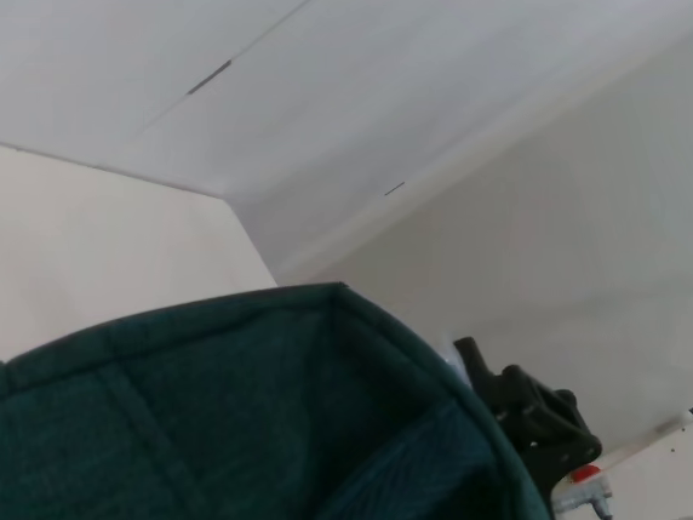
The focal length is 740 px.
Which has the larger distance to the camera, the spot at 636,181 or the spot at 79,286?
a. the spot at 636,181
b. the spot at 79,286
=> a
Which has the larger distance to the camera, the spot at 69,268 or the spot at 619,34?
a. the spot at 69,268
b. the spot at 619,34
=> b
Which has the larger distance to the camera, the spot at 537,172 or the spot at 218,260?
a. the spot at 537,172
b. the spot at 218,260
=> a
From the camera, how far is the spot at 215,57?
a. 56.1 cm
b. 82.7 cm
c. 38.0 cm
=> a
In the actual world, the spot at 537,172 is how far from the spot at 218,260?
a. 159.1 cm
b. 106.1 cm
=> b
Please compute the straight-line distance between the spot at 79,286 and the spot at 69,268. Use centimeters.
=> 1.4 cm.
